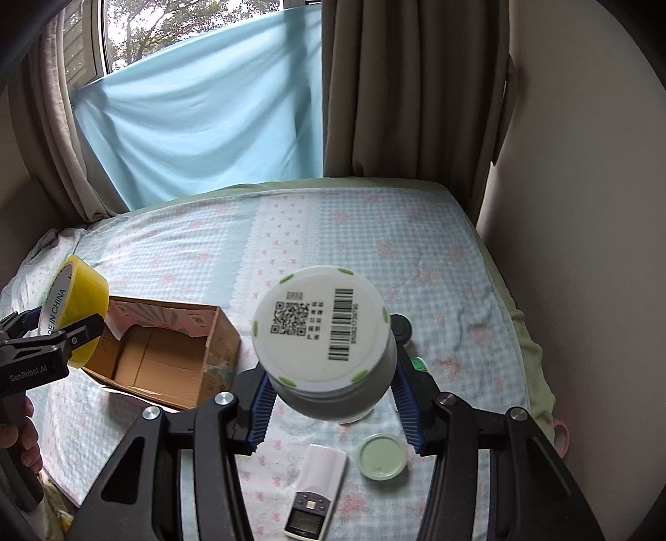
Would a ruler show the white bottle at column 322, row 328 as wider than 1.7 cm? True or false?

true

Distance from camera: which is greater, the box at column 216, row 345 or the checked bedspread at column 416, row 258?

The checked bedspread is further away.

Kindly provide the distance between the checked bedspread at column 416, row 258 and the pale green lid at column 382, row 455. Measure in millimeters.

About 365 mm, straight-line.

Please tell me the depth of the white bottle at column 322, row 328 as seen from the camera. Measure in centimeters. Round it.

8 cm, roughly.

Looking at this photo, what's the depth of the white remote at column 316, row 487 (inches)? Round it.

Estimated at 11 in.

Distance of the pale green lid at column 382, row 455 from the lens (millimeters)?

Its depth is about 281 mm.

